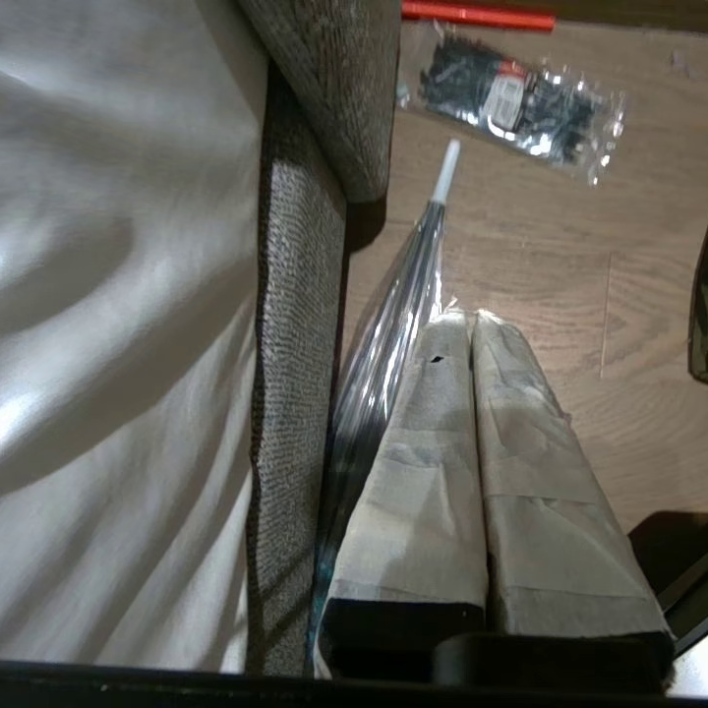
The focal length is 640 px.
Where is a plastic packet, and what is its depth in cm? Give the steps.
Pixel: (535, 109)
Edges: (489, 138), (521, 60)
Size in the image = sqrt((521 - 489)^2 + (138 - 60)^2) = 84 px
Actual size ≈ 8.6 cm
Distance from the camera = focal length * actual size / size in the image = 640 * 8.6 / 84 = 65.5 cm
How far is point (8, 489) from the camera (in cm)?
14.6
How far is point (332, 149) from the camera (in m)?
0.40
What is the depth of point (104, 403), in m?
0.18
